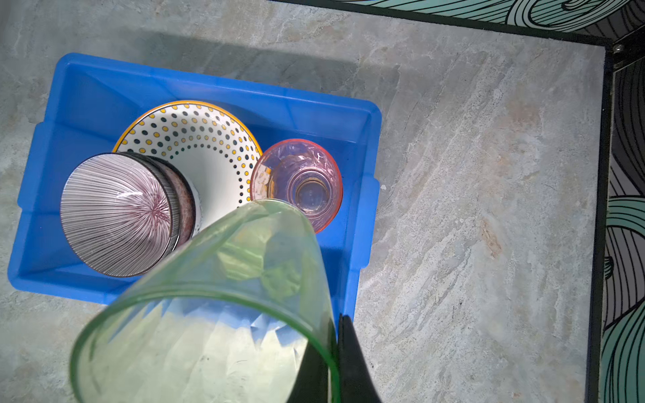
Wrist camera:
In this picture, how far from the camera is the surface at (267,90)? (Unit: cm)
Roughly 24.4 centimetres from the viewpoint.

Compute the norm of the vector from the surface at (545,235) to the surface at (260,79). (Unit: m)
About 0.475 metres.

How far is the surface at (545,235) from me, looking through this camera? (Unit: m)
I'd estimate 0.331 metres.

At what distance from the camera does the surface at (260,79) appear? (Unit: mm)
Roughly 348 millimetres.

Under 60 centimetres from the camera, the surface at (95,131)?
yes

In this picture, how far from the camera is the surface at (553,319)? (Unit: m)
Depth: 0.323 metres.

